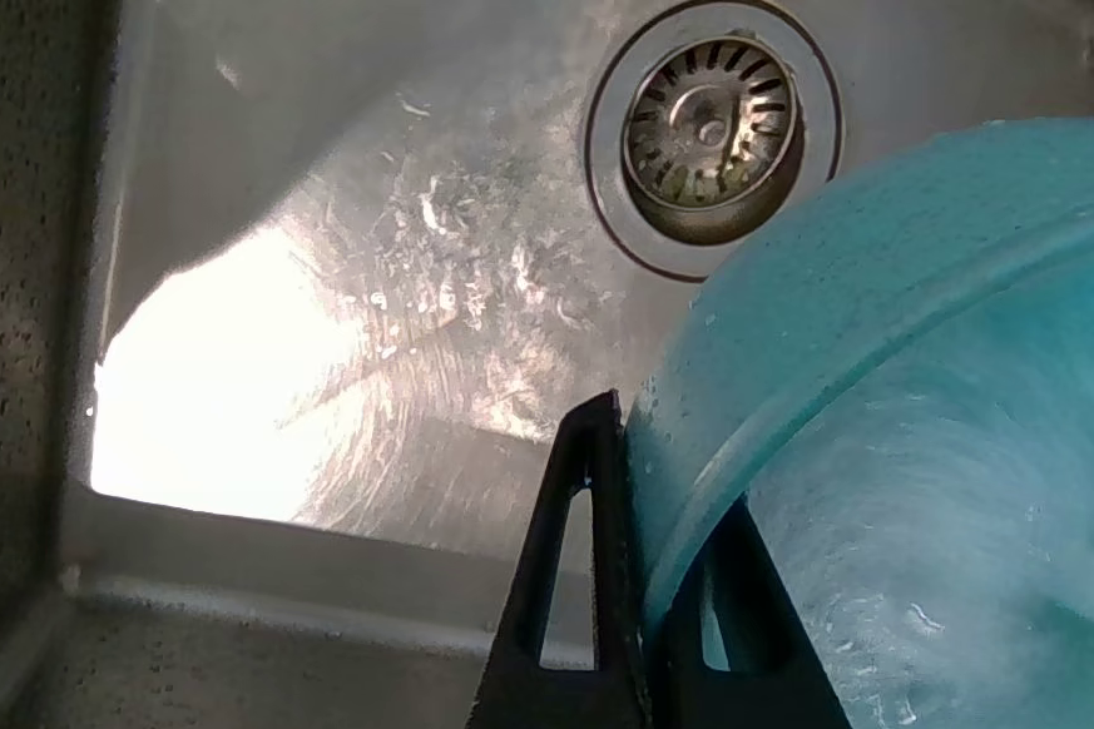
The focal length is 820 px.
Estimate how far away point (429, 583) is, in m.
0.393
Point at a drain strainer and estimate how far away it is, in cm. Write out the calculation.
Location: (708, 133)
Endpoints: (622, 142), (793, 139)
Apparent span = sqrt((793 - 622)**2 + (142 - 139)**2) = 171 px
Actual span ~ 7.6 cm
Depth = focal length * actual span / apparent span = 820 * 7.6 / 171 = 36.4 cm
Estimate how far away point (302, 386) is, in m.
0.353
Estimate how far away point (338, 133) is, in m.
0.317
